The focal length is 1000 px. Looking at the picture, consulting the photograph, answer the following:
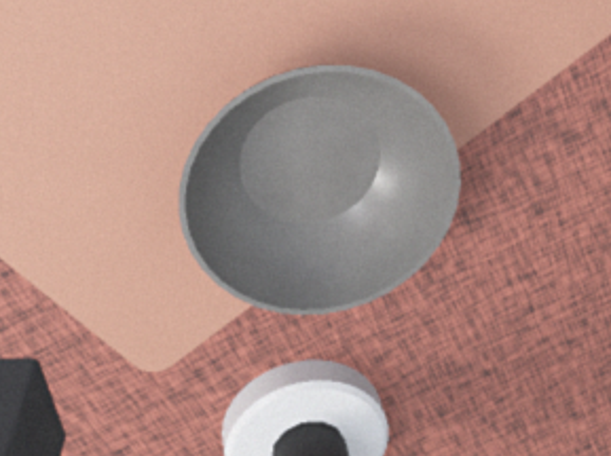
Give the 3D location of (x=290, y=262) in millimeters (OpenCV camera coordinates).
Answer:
(-7, 17, 494)

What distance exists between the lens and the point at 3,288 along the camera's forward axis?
1.630 feet

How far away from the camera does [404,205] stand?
488 millimetres

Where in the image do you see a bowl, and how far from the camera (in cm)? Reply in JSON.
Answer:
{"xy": [318, 188], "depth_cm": 49.1}

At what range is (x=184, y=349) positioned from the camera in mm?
533

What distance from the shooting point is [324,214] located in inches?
19.62

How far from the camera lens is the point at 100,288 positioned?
0.505 m

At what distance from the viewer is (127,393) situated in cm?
54.2

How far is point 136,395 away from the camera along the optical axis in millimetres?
544

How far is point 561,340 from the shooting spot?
57.4 cm
